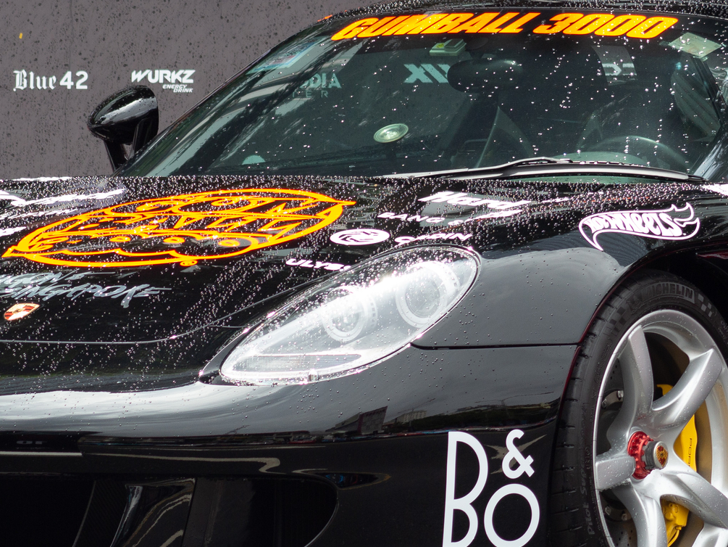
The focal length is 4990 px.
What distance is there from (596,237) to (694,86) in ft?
5.24

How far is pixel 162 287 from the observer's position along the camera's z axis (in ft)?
30.1

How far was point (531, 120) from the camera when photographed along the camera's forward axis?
10.7 metres

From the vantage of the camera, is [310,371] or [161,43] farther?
[161,43]

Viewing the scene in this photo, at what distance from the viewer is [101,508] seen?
8.69 m

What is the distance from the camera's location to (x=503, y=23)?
1143 cm

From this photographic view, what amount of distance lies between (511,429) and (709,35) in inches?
94.8

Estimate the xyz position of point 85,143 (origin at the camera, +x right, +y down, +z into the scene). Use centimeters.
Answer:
(-96, -45, 1722)

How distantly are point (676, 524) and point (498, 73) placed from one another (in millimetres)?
1663

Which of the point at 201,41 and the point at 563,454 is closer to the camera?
the point at 563,454

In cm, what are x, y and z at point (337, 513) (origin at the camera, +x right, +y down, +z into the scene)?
(-5, 42, 865)

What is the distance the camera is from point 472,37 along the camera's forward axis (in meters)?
11.4

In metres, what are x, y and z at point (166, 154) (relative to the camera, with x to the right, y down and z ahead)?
(-0.46, -0.28, 11.54)

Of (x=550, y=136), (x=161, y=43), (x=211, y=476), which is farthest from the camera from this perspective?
(x=161, y=43)

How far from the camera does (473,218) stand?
9294 mm

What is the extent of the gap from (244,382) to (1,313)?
73 centimetres

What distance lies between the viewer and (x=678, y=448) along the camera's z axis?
9555 millimetres

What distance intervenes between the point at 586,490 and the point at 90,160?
27.9 feet

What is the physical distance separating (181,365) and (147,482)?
22 centimetres

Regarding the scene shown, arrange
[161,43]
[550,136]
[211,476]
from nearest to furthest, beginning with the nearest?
[211,476] → [550,136] → [161,43]

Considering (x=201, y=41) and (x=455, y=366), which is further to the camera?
(x=201, y=41)

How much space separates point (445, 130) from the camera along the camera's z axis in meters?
10.8

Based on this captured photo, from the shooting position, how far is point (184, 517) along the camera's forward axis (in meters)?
8.66
